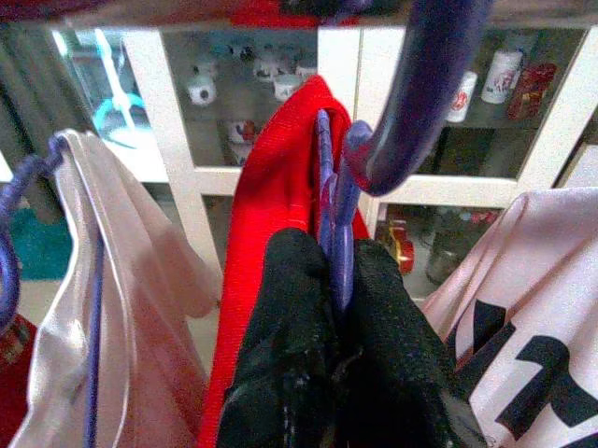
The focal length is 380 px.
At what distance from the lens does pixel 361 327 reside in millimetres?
65

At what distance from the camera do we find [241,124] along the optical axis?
0.709 metres

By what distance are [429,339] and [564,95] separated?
66.0 cm

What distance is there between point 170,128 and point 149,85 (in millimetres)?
78

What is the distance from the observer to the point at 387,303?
0.218ft

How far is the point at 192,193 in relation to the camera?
2.417 feet

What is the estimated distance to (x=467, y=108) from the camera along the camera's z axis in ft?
2.261

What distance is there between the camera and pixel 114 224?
275mm

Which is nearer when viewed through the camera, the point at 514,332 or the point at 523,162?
the point at 514,332

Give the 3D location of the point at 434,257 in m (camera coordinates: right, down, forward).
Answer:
(0.322, 0.089, 0.897)

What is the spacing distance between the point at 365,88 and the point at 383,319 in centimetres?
54.5

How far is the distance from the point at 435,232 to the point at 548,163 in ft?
0.985

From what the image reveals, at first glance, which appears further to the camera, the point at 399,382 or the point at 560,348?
the point at 560,348

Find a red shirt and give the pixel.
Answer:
(281, 188)

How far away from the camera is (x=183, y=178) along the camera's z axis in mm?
721

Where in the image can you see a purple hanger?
[402,112]

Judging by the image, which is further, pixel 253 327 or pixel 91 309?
pixel 91 309

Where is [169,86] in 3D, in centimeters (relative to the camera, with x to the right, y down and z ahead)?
(-21.6, -22.2, 62.9)

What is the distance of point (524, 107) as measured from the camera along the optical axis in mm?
617
